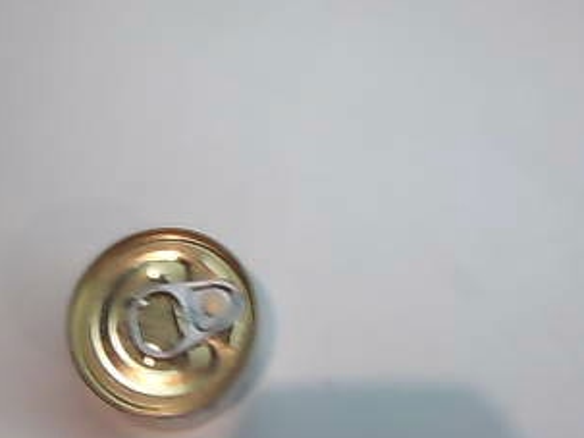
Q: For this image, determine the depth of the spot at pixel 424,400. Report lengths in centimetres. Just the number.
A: 28.4
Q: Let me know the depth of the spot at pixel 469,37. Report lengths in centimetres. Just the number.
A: 33.7
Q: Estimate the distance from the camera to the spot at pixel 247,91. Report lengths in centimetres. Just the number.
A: 32.5
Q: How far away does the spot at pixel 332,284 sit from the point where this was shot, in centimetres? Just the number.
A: 29.8
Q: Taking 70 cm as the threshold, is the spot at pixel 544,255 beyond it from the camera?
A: No.
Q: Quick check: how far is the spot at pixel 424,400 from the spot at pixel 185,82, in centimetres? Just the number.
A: 14.3
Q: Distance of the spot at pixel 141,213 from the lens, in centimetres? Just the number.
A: 30.6
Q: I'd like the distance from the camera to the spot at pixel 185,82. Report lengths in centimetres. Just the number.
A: 32.6
